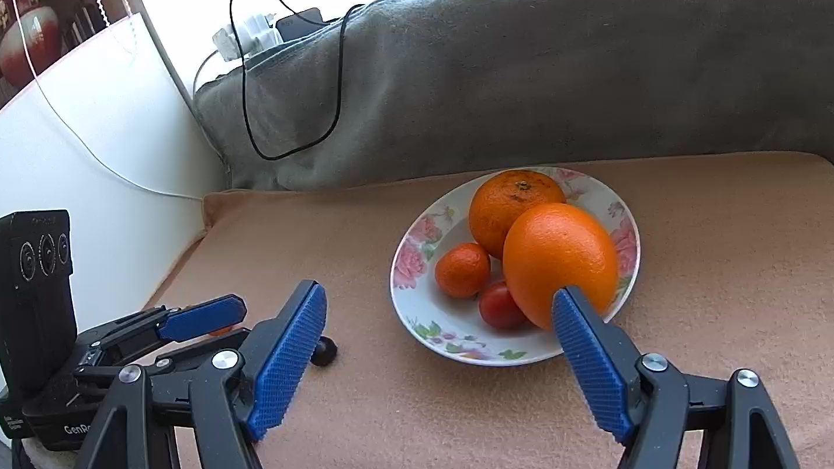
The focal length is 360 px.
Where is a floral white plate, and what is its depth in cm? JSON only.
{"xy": [411, 269], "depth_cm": 27.1}
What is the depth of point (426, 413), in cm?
19.6
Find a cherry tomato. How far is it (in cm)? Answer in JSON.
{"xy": [500, 305], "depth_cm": 21.6}
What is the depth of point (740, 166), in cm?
23.1
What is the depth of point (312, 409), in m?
0.220
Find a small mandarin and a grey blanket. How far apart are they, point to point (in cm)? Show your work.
Small mandarin: at (462, 270), depth: about 23.8 cm
Grey blanket: at (552, 70), depth: about 26.0 cm
Difference across the image: about 16.5 cm
Depth difference = 26.0 - 23.8 = 2.2 cm
Distance = sqrt(difference across the image^2 + depth difference^2) = sqrt(16.5^2 + 2.2^2) = 16.6 cm
